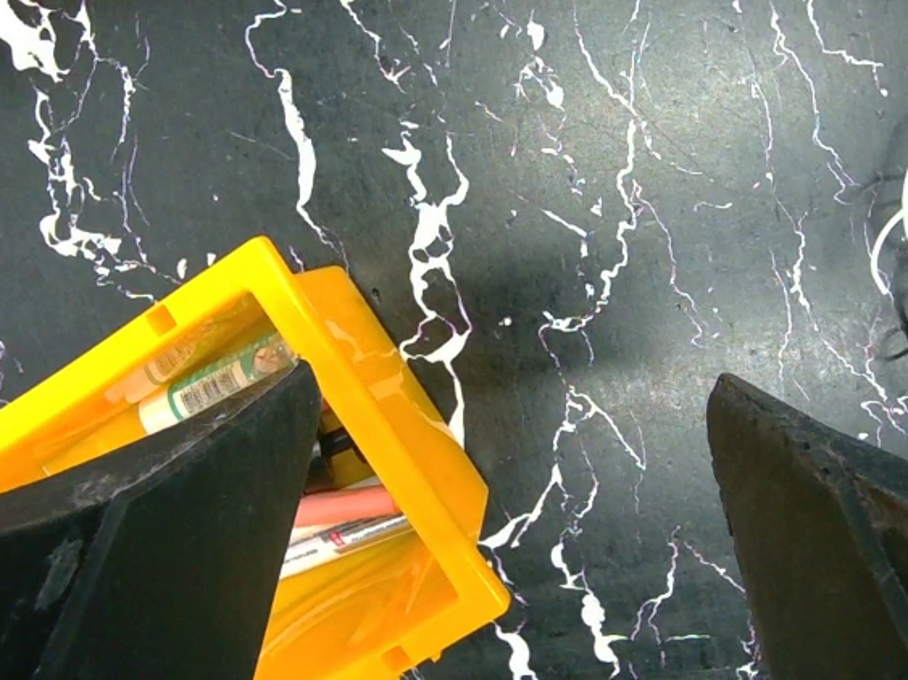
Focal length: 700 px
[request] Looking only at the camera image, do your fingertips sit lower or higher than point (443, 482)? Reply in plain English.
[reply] In the camera image, the fingertips appear higher than point (443, 482).
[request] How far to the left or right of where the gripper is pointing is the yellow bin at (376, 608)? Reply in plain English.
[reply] 1.6 in to the left.
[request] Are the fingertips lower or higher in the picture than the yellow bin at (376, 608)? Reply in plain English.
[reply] The fingertips are higher in the picture.
